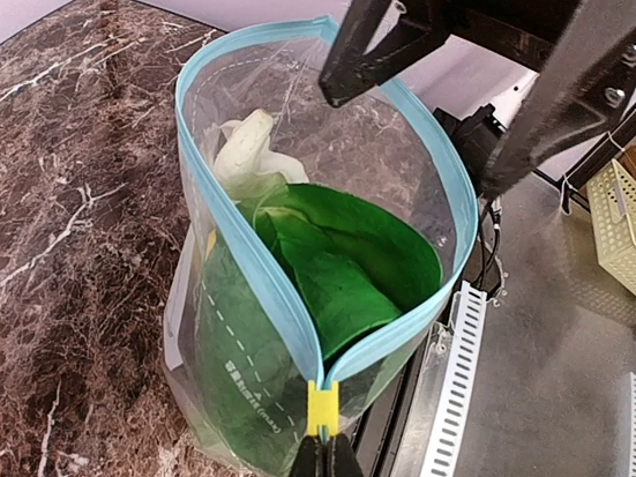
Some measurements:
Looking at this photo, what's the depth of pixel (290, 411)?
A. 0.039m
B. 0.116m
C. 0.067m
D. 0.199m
B
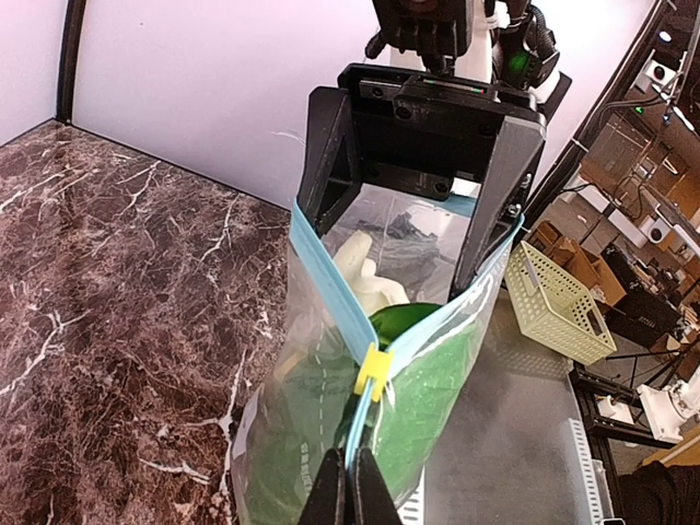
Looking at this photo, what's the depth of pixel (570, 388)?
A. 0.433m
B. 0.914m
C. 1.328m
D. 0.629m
D
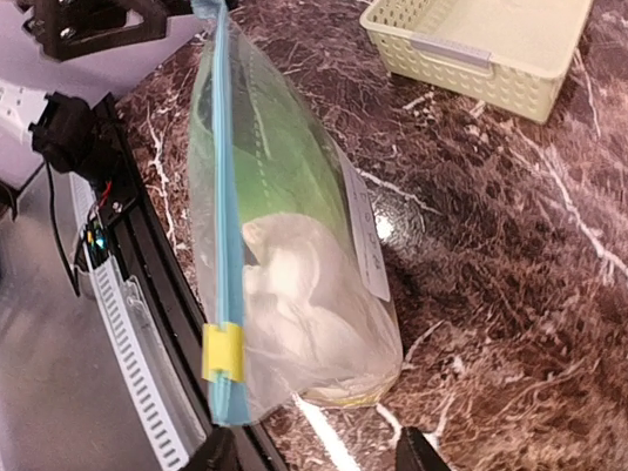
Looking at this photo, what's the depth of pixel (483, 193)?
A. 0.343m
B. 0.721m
A
